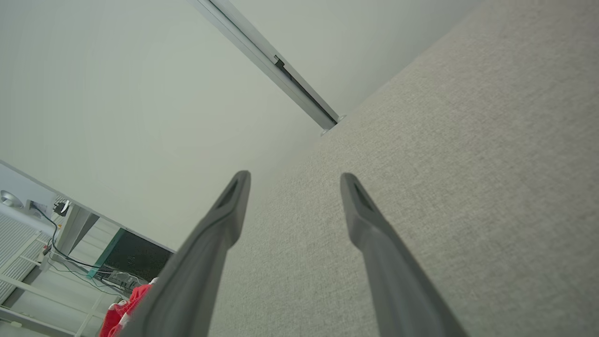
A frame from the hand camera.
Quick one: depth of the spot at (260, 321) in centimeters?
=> Approximately 23.6 cm
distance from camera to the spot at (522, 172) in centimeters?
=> Approximately 14.7 cm
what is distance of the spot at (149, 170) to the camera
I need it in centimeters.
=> Approximately 86.2 cm
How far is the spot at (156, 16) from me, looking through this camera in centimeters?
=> Approximately 57.7 cm
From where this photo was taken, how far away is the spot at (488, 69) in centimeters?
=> Approximately 22.4 cm
